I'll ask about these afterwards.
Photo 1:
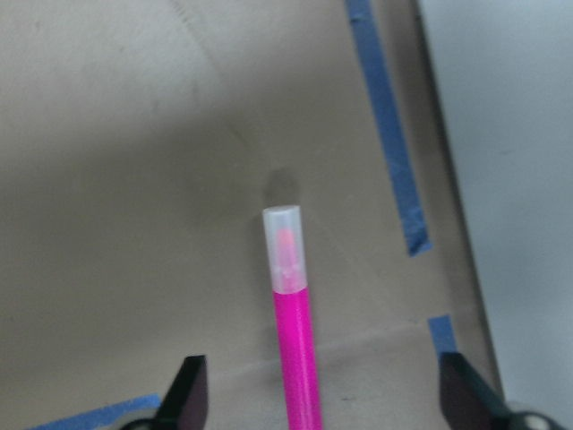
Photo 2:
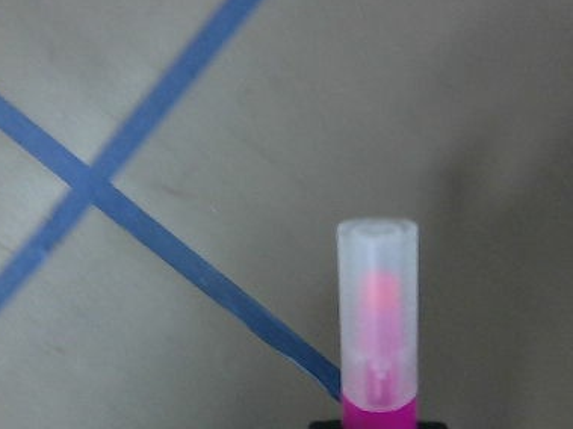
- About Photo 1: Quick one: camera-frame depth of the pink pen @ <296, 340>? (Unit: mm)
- 181 millimeters
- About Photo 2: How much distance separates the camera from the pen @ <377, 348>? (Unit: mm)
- 141 millimeters
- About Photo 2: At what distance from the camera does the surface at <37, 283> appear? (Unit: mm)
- 268 millimeters
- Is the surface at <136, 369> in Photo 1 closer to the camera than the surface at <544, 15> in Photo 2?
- yep
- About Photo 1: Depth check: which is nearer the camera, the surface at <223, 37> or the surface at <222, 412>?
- the surface at <223, 37>
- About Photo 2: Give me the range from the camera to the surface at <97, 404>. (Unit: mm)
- 276 millimeters
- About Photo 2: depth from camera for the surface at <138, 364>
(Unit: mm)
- 272 millimeters
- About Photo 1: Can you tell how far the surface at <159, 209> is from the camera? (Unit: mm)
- 185 millimeters
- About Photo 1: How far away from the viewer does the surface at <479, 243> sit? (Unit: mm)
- 173 millimeters
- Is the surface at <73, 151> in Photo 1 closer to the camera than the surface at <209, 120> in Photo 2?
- yep
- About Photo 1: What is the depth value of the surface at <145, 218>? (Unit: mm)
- 186 millimeters
